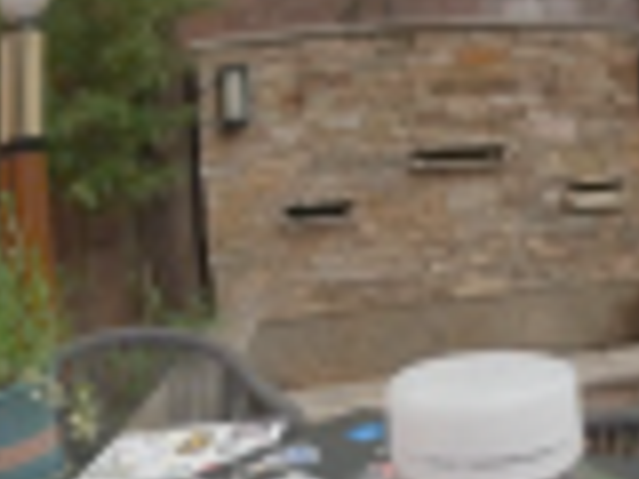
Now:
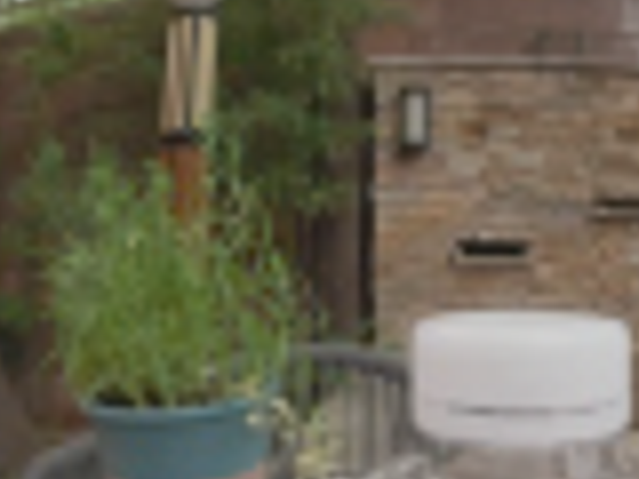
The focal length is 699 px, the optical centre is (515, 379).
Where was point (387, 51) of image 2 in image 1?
[207, 35]
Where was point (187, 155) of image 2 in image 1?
[24, 160]
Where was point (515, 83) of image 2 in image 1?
[328, 52]
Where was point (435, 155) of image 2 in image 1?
[257, 128]
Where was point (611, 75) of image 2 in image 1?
[420, 34]
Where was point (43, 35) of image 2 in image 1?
out of view
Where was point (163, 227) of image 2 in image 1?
out of view
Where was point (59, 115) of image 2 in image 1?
out of view
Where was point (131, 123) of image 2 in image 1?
out of view
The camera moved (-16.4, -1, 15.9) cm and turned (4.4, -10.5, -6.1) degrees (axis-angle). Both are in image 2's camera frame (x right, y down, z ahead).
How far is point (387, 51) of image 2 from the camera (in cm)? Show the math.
In image 1: (207, 35)
Lens distortion: too large to triangulate
Depth by eye ~ 313.5 cm
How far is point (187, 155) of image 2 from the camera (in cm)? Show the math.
In image 1: (24, 160)
Lens distortion: too large to triangulate
Depth by eye ~ 215.5 cm
